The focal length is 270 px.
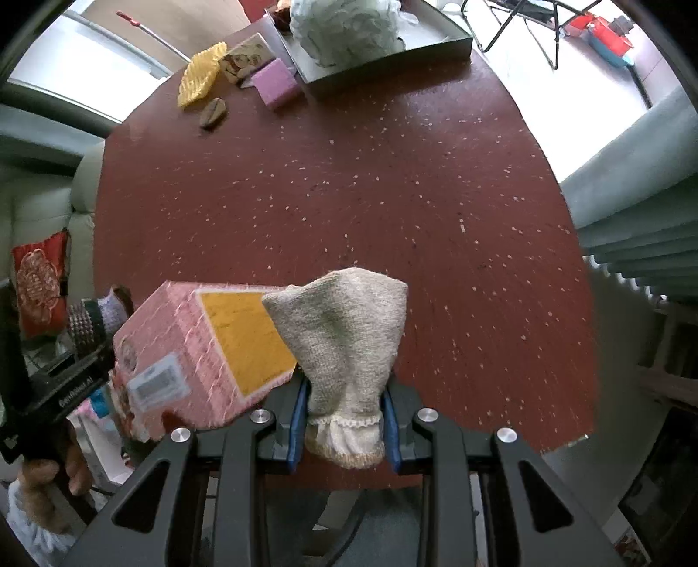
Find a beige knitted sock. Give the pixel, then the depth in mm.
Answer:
(344, 344), 92 mm

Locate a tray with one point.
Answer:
[392,52]

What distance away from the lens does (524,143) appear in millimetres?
190

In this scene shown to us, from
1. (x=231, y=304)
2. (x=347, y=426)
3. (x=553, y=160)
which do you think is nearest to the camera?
(x=347, y=426)

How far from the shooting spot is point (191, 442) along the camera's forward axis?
0.198 feet

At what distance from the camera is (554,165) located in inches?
7.14

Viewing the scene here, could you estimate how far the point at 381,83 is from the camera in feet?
0.744

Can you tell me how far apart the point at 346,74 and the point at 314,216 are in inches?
6.54

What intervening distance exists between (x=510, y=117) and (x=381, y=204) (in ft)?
0.592

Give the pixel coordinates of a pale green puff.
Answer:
[344, 26]

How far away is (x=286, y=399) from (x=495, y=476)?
0.071 meters

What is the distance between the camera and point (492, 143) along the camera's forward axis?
0.200m

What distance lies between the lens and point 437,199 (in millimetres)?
217

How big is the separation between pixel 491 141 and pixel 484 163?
0.030 metres

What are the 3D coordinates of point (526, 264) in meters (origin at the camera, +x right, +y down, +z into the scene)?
(0.163, -0.030, 0.196)

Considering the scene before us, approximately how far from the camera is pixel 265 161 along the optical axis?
26.1cm

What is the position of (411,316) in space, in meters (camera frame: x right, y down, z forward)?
(0.059, 0.016, 0.224)

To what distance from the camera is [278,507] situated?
12.34 inches

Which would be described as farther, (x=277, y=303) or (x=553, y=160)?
(x=553, y=160)

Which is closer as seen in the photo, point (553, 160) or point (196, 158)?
point (553, 160)
